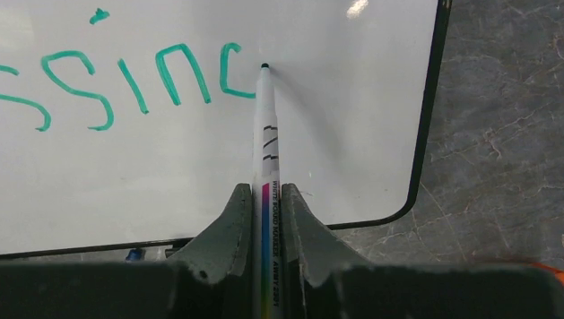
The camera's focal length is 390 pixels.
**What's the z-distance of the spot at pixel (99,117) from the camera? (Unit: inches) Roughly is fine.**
Maybe 8 in.

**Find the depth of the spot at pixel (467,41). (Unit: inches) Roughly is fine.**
Its depth is about 12 in.

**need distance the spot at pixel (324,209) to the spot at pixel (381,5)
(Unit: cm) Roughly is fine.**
Somewhere around 13 cm.

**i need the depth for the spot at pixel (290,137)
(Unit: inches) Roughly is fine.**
8 in or so.

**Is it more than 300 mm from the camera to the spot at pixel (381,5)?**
no

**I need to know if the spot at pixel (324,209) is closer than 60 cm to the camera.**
yes

